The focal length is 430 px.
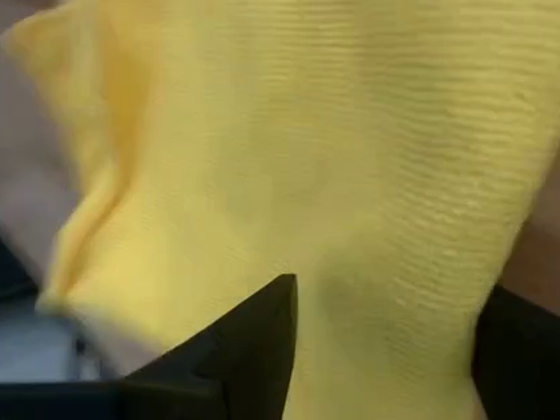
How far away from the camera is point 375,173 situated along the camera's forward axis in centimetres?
11.6

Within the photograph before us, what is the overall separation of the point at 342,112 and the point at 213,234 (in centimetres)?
8.3

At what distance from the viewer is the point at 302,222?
14.1cm

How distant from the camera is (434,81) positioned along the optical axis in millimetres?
96

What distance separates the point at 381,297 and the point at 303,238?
36 millimetres

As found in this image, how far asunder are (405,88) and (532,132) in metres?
0.03

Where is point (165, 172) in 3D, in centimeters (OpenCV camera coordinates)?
(-4.9, -1.7, 19.9)

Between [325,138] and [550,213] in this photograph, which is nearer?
[550,213]

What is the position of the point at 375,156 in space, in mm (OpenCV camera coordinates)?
(26, -15, 115)

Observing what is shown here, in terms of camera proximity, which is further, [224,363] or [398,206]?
[398,206]

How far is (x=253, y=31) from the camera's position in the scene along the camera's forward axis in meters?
0.14

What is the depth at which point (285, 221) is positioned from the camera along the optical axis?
148mm

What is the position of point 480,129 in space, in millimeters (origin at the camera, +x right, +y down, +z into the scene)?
(44, -18, 90)

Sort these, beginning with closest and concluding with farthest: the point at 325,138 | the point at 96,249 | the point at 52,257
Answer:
the point at 325,138, the point at 96,249, the point at 52,257

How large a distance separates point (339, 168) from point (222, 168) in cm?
5.8

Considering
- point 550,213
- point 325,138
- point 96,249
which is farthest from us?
point 96,249

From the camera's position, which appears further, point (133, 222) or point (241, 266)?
point (133, 222)

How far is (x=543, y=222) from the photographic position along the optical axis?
0.09m

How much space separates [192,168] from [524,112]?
0.430ft

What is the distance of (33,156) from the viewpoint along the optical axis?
323 millimetres

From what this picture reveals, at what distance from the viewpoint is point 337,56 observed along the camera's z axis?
0.387 ft

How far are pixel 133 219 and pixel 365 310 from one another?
5.58 inches

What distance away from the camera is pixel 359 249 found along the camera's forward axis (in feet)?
0.39
